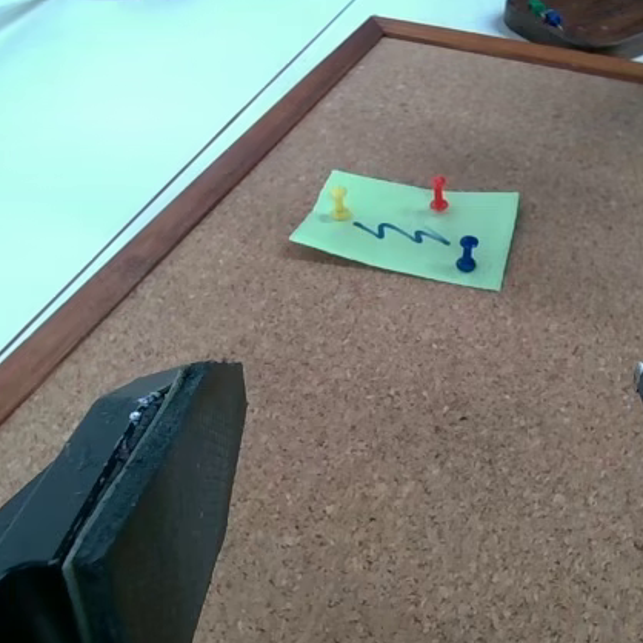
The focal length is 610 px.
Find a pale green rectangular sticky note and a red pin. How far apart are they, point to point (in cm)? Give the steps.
Pale green rectangular sticky note: at (417, 245), depth ≈ 23.5 cm
Red pin: at (439, 203), depth ≈ 24.4 cm
Difference across the image ≈ 2.0 cm
Depth difference = 24.4 - 23.5 = 0.9 cm
Total distance = √(difference across the image² + depth difference²) = √(2.0² + 0.9²) = 2.2 cm
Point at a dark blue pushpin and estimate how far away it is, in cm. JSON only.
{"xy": [469, 242], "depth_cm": 22.0}
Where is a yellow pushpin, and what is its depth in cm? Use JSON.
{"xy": [339, 214], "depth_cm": 24.6}
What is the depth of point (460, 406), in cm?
19.0
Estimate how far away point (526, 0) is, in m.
0.375
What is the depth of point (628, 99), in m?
0.302
